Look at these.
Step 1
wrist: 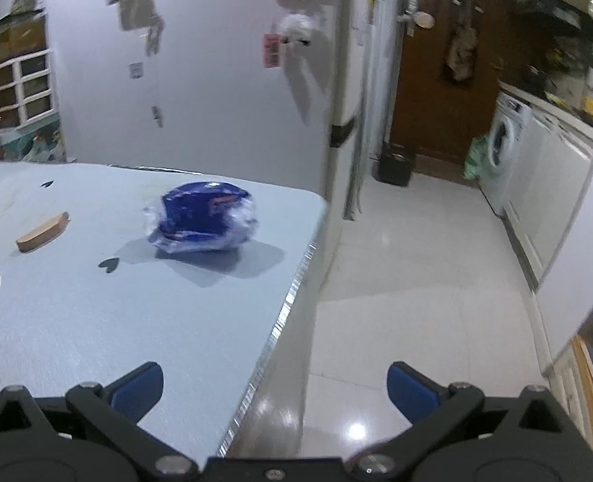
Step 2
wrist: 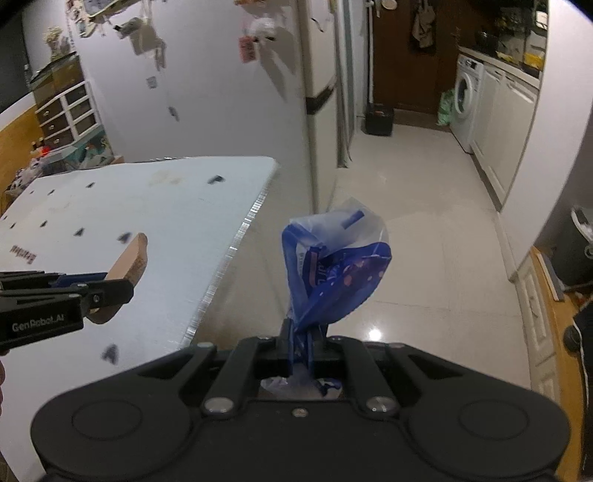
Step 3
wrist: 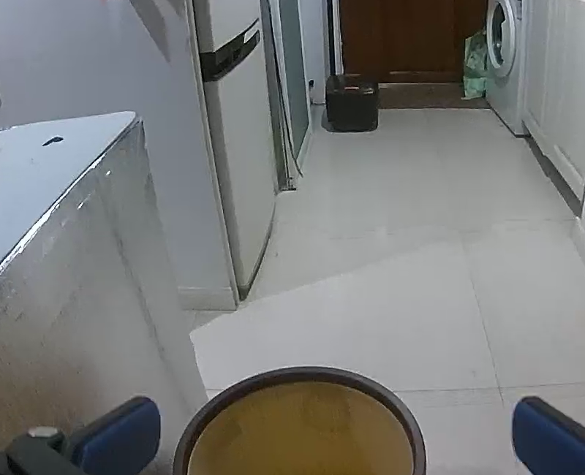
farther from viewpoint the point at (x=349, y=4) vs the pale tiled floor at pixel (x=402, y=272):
point at (x=349, y=4)
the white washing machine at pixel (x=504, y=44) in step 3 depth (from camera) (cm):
232
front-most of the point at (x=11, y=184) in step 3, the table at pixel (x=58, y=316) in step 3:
table at pixel (x=58, y=316) in step 3
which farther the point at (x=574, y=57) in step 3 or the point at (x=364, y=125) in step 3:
point at (x=364, y=125) in step 3
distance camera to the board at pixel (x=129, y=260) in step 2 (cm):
19
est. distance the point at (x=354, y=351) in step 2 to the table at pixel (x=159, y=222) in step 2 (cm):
41
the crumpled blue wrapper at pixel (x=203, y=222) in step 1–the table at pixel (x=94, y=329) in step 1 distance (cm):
17
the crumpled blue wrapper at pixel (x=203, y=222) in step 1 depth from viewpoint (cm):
38
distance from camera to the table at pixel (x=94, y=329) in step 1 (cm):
27
